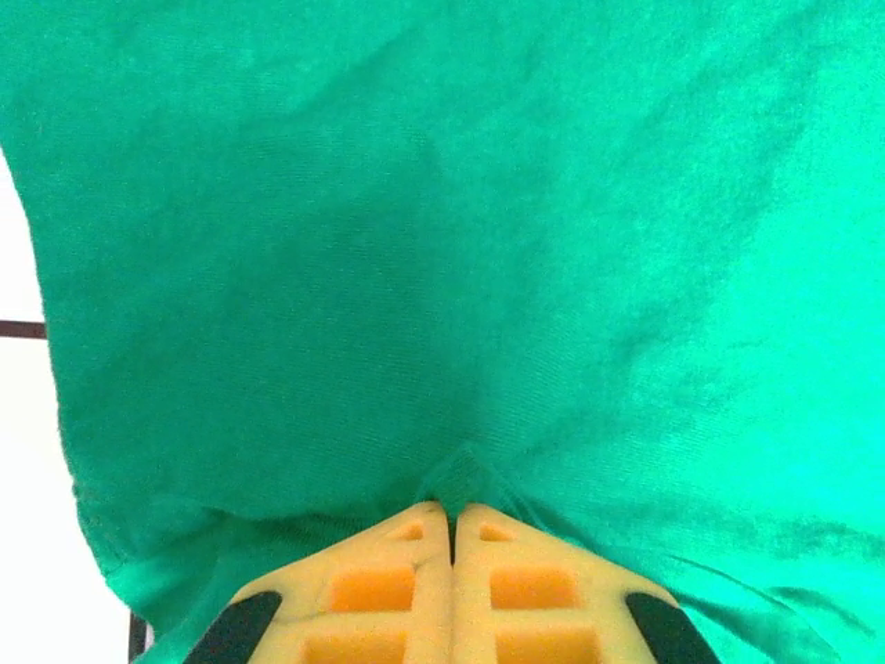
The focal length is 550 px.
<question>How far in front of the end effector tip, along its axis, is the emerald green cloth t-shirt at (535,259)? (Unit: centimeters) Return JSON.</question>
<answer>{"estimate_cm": 4.9}</answer>
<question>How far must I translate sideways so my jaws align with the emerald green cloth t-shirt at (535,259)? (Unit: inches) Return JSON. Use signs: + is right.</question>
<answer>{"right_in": 0.8}</answer>
